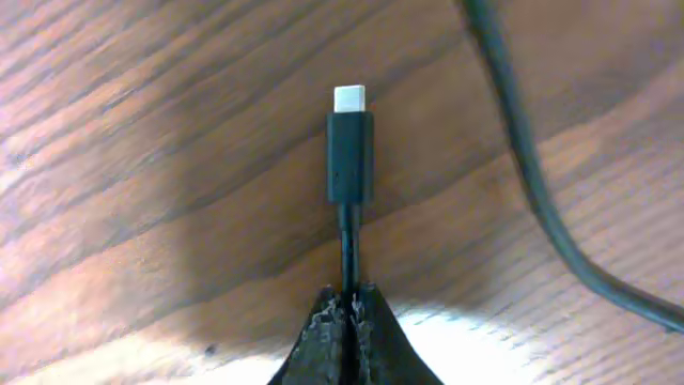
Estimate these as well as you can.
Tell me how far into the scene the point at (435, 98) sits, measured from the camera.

About 95 mm from the camera.

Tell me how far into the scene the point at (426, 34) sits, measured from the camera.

About 93 mm from the camera.

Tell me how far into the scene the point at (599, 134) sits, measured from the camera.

About 94 mm from the camera.

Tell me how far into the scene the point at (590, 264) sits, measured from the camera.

About 98 mm from the camera.

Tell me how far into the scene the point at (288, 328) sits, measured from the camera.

About 104 mm from the camera.

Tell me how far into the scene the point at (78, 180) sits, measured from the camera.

About 99 mm from the camera.

